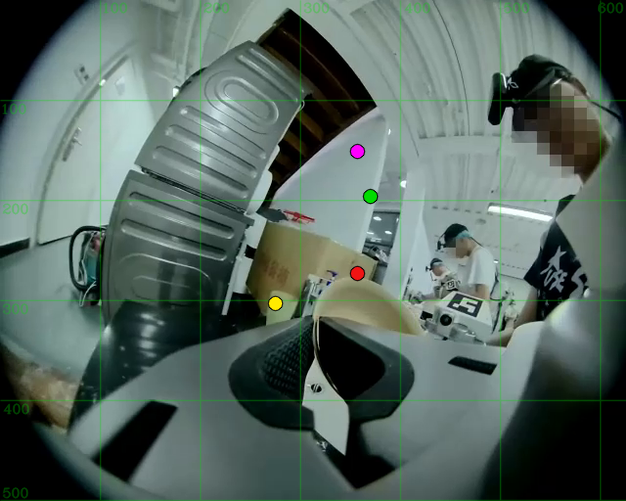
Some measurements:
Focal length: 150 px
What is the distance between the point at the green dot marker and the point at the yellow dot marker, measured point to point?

113.8 cm.

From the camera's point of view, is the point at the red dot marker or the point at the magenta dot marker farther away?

The point at the magenta dot marker.

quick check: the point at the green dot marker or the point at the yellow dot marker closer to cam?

The point at the yellow dot marker.

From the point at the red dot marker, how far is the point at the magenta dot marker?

134.7 cm.

